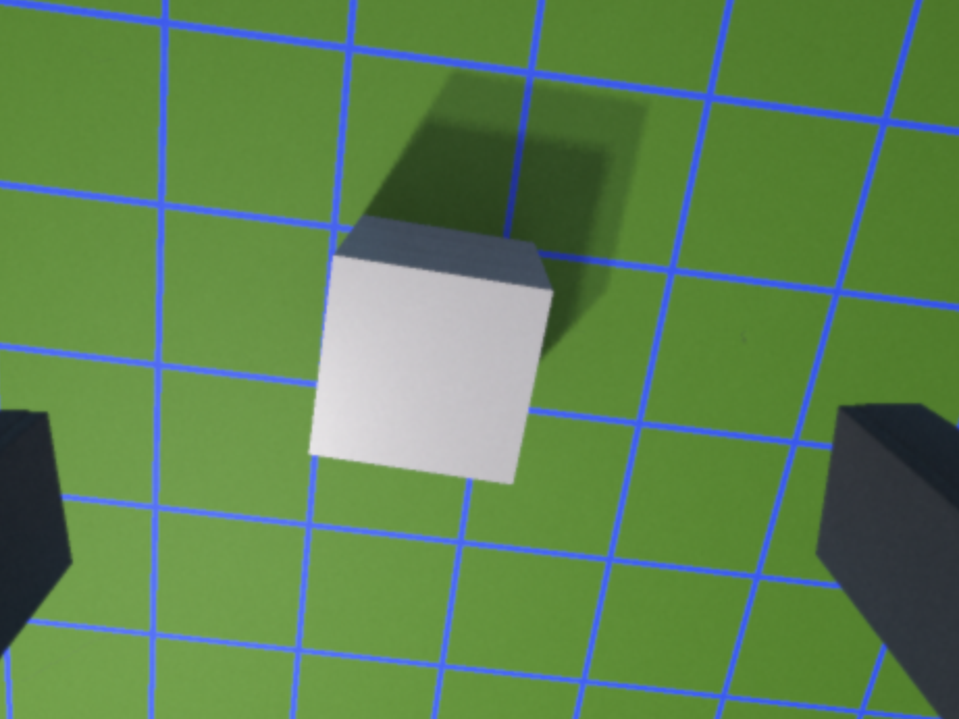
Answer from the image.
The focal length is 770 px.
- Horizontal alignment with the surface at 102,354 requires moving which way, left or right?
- left
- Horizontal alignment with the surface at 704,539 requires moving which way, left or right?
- right
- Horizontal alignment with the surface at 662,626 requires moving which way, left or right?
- right
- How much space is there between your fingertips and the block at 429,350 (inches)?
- 4.0 inches
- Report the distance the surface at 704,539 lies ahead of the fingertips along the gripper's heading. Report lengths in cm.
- 15.1 centimetres
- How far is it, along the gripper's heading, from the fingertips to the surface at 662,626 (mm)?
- 152 millimetres
